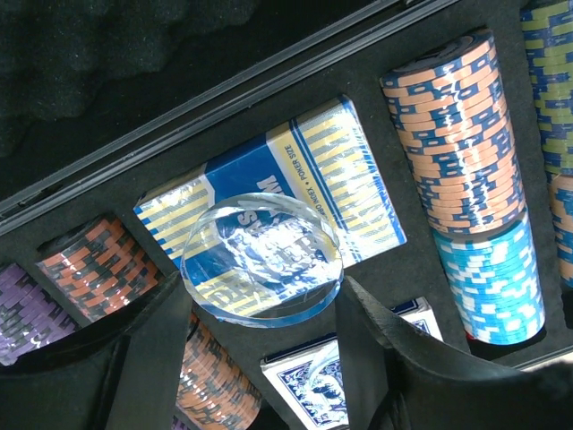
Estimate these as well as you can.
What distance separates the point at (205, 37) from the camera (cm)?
About 12.9cm.

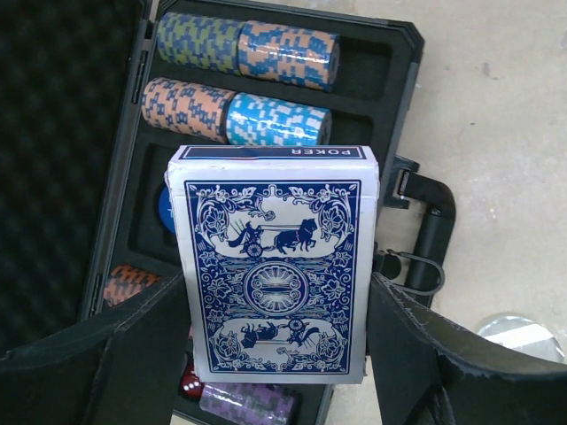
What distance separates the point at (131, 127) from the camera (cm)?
About 31.7cm.

